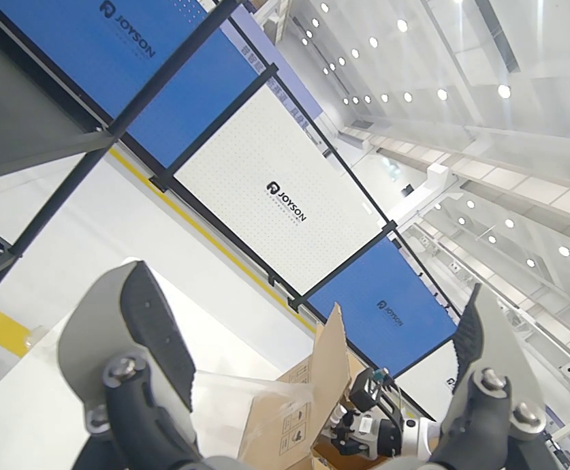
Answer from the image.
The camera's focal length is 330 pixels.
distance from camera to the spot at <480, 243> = 701 centimeters
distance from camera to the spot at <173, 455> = 6 centimeters
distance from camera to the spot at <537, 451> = 6 centimeters
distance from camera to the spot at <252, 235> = 269 centimeters
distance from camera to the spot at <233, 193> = 257 centimeters
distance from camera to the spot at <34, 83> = 56 centimeters
